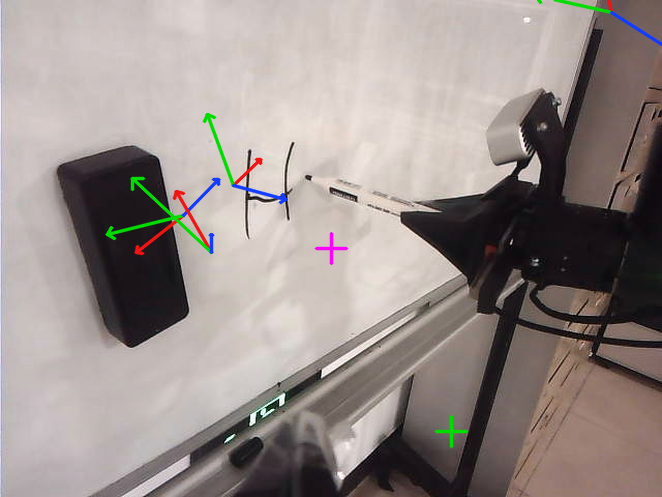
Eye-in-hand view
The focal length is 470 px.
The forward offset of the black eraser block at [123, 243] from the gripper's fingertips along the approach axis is 183 mm.
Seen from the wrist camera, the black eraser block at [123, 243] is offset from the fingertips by 122 mm to the left.
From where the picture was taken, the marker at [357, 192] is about 409 mm away.
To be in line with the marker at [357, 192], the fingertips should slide 22 mm to the right.
